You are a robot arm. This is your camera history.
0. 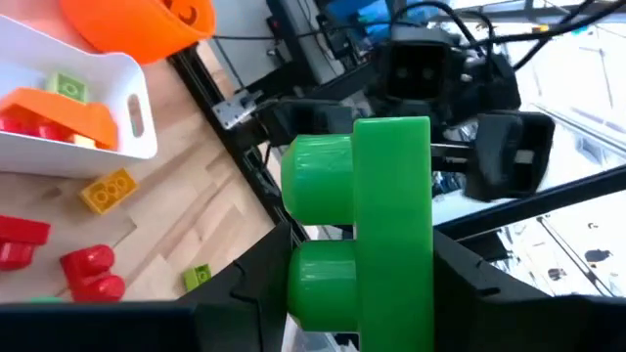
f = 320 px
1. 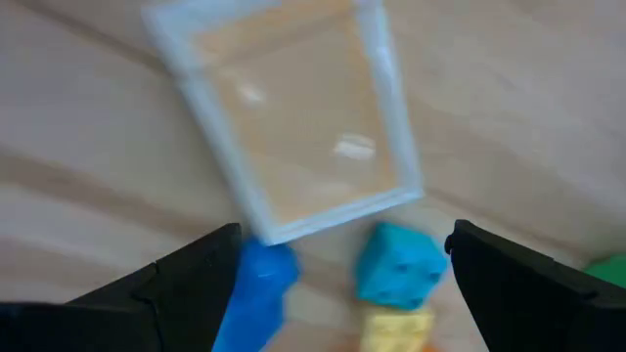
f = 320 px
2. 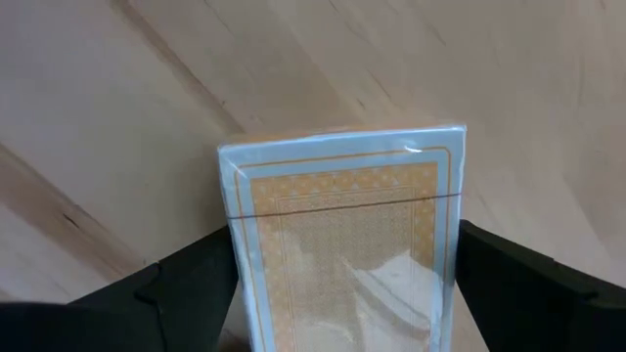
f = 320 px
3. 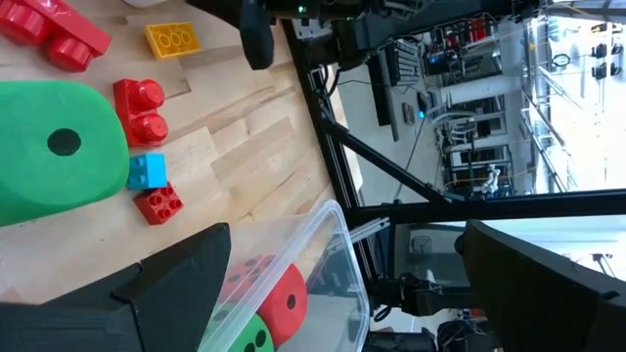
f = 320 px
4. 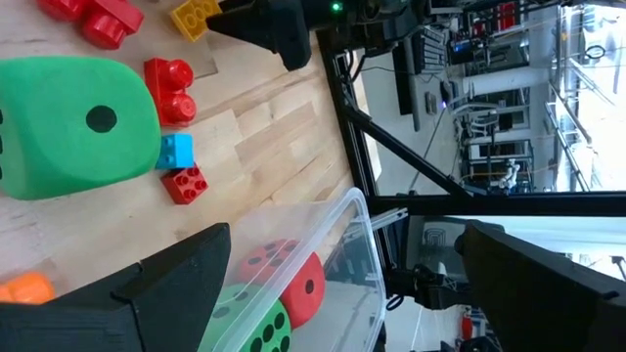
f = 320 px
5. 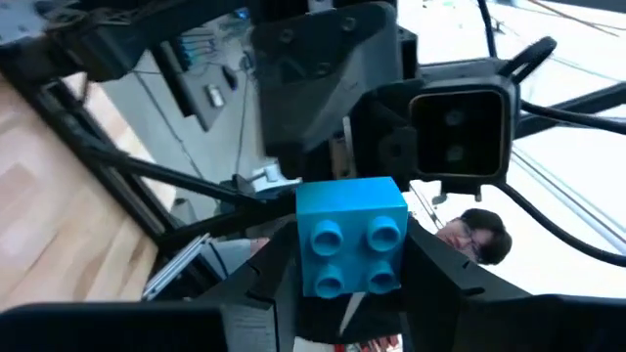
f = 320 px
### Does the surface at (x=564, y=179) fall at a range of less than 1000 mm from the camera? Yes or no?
No.

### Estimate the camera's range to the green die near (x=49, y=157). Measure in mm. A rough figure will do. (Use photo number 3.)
182 mm, roughly.

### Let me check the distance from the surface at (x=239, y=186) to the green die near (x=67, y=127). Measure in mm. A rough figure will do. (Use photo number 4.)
Straight line: 231 mm.

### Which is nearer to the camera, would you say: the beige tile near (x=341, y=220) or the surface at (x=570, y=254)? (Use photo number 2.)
The beige tile near (x=341, y=220), by the look of it.

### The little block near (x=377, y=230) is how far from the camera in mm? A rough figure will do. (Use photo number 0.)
Around 77 mm.

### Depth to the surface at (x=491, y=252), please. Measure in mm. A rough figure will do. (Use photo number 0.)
Estimated at 4043 mm.

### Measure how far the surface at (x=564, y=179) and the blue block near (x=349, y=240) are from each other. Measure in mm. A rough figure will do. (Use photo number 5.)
Somewhere around 2926 mm.

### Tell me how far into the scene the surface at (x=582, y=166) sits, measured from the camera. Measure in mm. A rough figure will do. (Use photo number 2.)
It's about 108 mm away.

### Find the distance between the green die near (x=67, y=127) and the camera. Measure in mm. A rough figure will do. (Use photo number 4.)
That's 177 mm.

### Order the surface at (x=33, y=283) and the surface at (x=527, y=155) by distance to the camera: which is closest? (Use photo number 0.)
That's the surface at (x=527, y=155).

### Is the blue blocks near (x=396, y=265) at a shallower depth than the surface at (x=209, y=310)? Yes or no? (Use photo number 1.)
No.

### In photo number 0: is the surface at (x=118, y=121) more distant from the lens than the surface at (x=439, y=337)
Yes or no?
Yes.

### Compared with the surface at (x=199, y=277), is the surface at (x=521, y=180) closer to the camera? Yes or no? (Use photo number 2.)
No.

